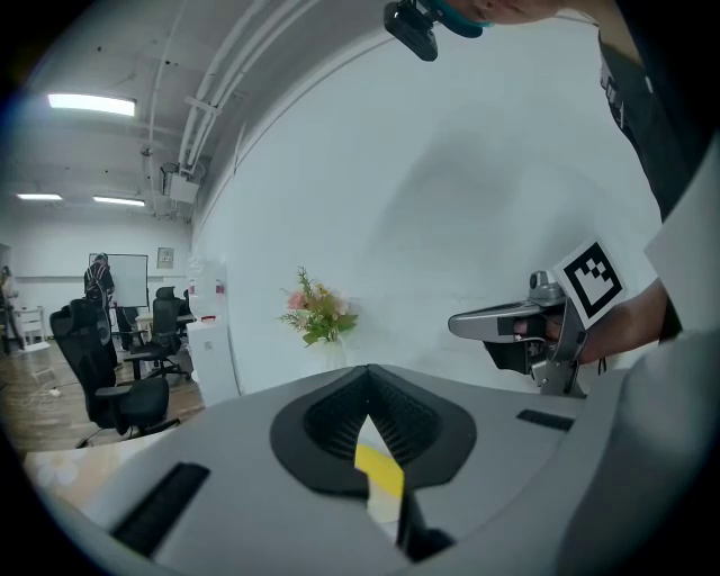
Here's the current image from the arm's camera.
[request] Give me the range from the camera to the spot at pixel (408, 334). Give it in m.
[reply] 0.359 m
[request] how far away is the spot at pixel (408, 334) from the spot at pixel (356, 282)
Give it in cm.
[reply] 18.2 cm
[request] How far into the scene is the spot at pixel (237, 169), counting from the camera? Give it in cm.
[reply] 112.4 cm
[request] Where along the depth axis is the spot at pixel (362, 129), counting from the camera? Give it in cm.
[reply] 42.0 cm
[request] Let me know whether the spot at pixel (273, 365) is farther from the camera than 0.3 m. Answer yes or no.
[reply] yes
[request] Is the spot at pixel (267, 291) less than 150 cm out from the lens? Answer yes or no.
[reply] yes
